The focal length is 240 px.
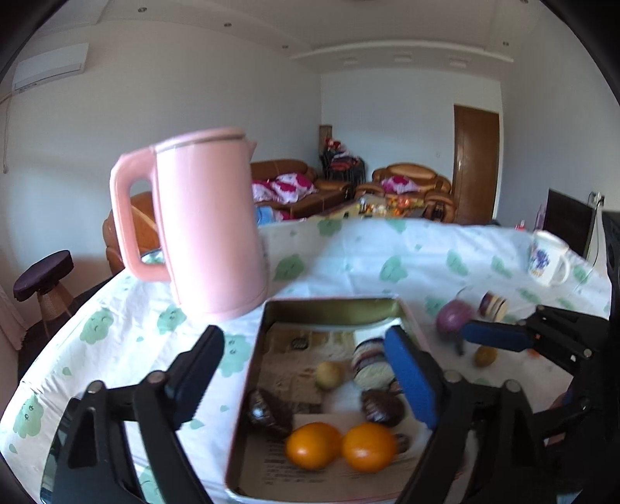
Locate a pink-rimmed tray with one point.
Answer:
(333,312)

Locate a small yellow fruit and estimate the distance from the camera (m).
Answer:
[328, 375], 0.189 m

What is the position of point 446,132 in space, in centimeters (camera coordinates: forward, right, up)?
(309.3, 249.1, 231.4)

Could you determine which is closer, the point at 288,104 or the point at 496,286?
the point at 496,286

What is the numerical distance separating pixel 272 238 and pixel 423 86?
4.56 metres

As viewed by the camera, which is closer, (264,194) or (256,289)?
(256,289)

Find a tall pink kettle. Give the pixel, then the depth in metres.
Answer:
(209, 233), 0.249 metres

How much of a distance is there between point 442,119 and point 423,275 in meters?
4.30

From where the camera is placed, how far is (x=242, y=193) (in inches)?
10.35

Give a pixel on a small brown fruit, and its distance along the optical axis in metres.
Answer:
(485, 356), 0.180 metres

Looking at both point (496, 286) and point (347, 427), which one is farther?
point (496, 286)

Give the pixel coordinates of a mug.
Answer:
(548, 262)

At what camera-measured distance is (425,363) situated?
81 mm

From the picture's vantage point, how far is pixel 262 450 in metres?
0.14

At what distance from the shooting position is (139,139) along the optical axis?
1.63 m

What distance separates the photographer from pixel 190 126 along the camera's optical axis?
2.07m

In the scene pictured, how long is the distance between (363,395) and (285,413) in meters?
0.06

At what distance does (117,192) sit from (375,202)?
2.27 meters

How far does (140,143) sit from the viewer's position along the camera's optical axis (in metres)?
1.67

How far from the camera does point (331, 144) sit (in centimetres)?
397.8

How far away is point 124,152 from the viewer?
1.55 metres

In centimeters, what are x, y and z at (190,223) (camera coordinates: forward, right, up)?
(23.7, -12.4, 4.6)
